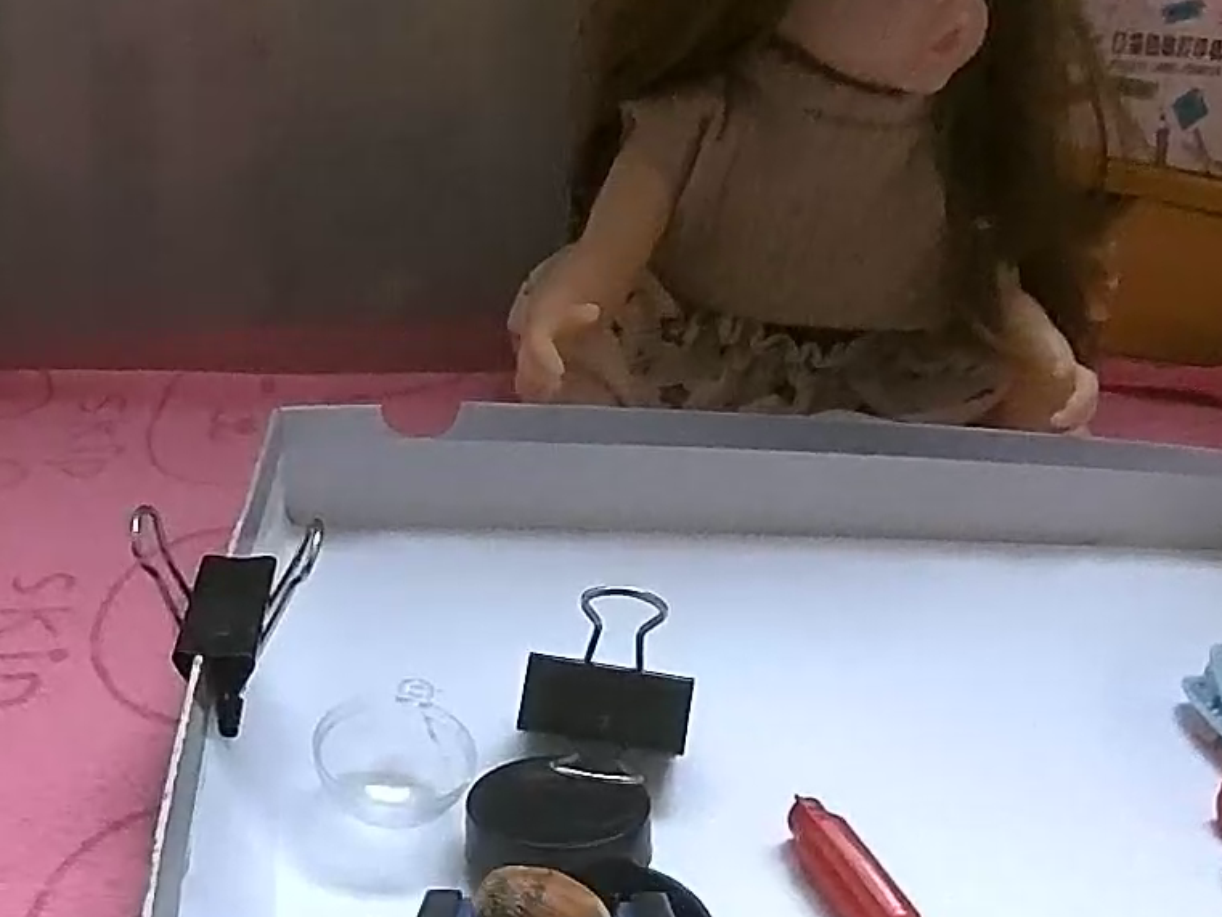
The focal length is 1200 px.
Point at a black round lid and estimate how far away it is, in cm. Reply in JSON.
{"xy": [562, 813], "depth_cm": 21.3}
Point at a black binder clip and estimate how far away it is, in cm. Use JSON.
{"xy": [609, 697], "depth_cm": 23.3}
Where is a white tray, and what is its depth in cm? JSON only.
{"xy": [765, 474], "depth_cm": 31.8}
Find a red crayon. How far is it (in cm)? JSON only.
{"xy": [859, 887], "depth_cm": 21.2}
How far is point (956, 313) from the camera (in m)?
0.360
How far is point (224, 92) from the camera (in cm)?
37.6
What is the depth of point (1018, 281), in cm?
36.3
